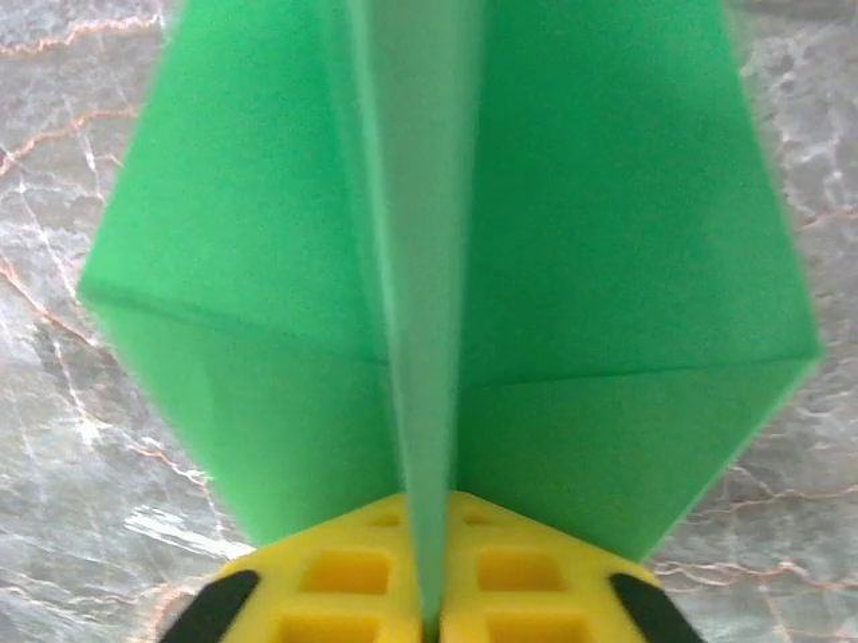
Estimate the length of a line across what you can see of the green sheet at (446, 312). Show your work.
True span: about 12.1 cm
Edge pixels: (94, 312), (810, 312)
Span in the image = 810 - 94 = 716 px
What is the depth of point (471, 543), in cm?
7.0
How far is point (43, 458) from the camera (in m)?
0.113
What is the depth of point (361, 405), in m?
0.090
